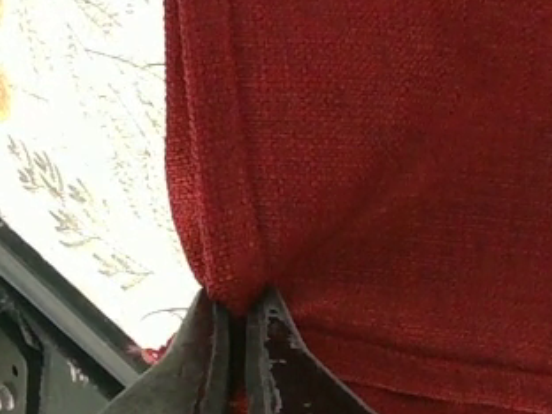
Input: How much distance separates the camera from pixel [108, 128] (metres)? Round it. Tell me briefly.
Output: Around 0.29 m.
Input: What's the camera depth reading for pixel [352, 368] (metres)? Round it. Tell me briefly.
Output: That's 0.17 m.
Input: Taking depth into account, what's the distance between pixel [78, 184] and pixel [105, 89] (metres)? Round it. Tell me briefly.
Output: Around 0.05 m, point to point.
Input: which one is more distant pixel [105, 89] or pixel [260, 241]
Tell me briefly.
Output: It would be pixel [105, 89].
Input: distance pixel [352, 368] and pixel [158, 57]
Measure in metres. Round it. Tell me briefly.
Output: 0.14 m
